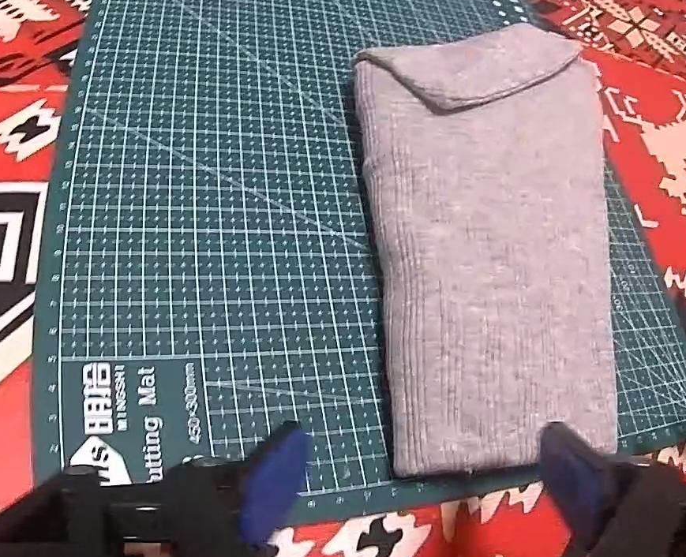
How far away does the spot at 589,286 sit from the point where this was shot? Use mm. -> 227 millimeters.
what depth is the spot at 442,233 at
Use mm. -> 212 millimeters.
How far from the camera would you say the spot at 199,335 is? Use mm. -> 200 millimeters.
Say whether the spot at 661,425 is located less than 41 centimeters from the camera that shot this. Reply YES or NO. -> YES.
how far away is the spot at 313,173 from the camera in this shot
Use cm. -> 25.0 centimeters.
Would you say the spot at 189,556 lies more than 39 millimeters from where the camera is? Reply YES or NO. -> YES.
